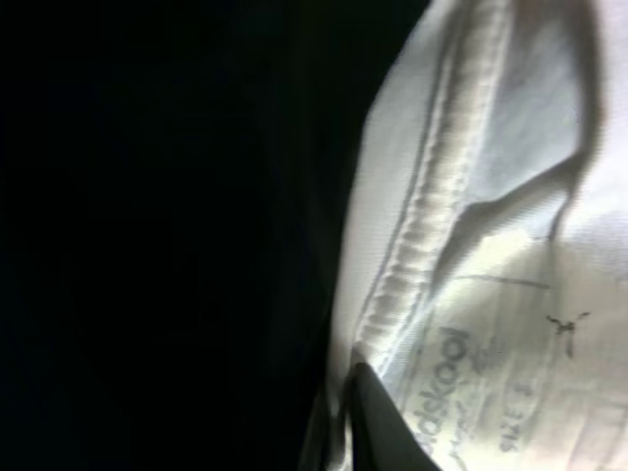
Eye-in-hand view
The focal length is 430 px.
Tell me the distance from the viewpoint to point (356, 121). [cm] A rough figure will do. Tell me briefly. It's 10 cm away.
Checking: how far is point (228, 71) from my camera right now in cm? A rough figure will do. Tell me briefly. Depth: 11 cm.
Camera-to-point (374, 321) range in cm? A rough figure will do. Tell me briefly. 11 cm or so.
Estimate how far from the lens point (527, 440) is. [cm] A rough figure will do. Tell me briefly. It's about 11 cm away.
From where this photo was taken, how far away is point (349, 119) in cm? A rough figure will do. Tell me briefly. Looks like 10 cm.
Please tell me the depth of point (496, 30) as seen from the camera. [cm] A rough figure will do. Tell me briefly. I'd say 9 cm.
